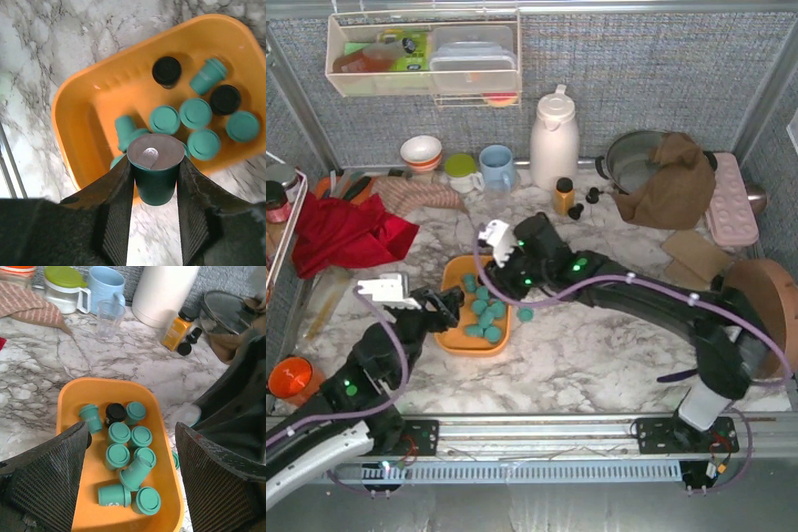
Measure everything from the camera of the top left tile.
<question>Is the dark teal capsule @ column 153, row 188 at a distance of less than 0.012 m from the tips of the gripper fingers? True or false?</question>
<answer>false</answer>
